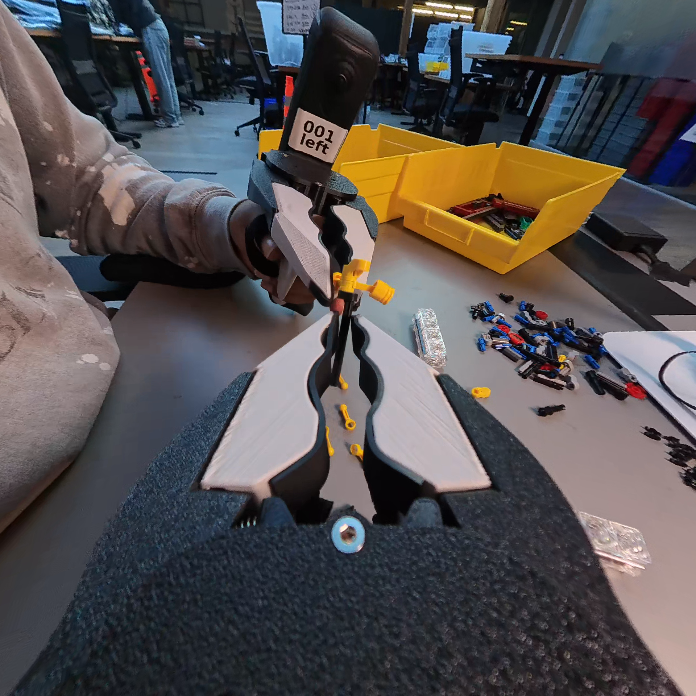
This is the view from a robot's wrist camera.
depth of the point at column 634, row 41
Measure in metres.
Roughly 3.517 metres.

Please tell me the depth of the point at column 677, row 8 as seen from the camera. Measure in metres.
Close to 3.123 metres.

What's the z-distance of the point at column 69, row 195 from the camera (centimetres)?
29.1 centimetres or so.

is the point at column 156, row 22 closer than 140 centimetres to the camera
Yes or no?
no

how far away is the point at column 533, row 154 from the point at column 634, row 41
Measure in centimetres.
543.6 centimetres or so.

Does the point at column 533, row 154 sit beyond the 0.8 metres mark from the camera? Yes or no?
no

